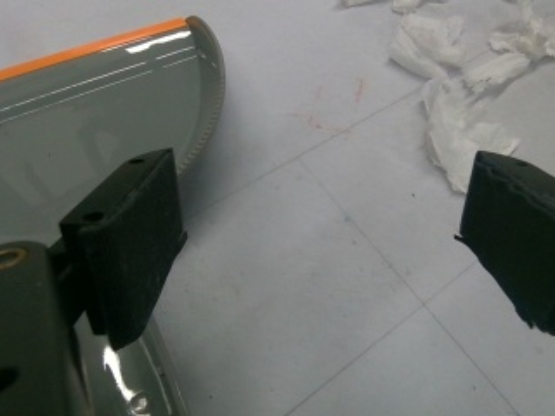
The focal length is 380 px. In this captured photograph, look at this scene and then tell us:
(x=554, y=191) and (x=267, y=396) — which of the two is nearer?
(x=554, y=191)

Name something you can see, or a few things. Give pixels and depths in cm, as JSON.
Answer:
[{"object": "dustpan", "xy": [45, 130], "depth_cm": 20.7}]

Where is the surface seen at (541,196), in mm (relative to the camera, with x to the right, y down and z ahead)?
(56, -2, 75)

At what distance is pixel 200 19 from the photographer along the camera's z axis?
0.226 meters

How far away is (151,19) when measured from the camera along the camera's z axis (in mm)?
253

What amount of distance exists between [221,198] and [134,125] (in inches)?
2.65

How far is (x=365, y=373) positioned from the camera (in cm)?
14.4

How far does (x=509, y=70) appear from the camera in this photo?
0.702 feet

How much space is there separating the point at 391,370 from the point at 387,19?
0.218 m

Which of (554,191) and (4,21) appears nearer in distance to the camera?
(554,191)

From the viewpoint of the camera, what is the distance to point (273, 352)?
0.150 metres

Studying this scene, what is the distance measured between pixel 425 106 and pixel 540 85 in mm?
75

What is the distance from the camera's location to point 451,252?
0.547ft

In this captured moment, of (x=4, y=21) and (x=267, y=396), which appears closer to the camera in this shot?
(x=267, y=396)

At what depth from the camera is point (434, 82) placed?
0.211 metres

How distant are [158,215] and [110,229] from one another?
0.021 m

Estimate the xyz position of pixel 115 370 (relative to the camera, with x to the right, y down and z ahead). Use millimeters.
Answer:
(-59, 59, 141)

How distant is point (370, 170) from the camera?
0.190m
